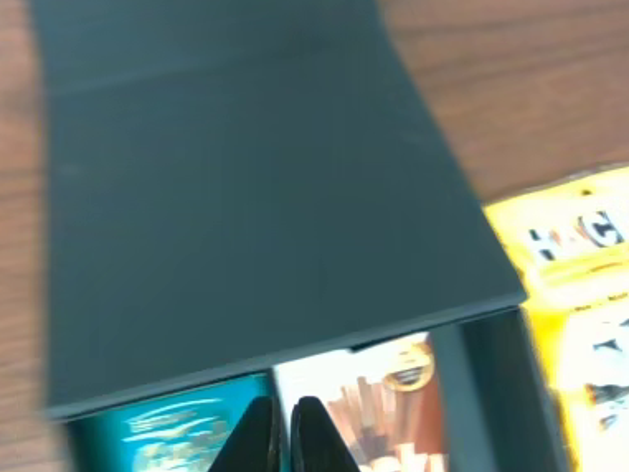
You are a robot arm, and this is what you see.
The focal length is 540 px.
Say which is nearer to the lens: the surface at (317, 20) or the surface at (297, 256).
The surface at (297, 256)
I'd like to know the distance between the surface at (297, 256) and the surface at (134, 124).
~119 millimetres
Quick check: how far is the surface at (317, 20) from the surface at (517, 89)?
~125 millimetres
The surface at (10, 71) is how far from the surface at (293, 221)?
~189 millimetres
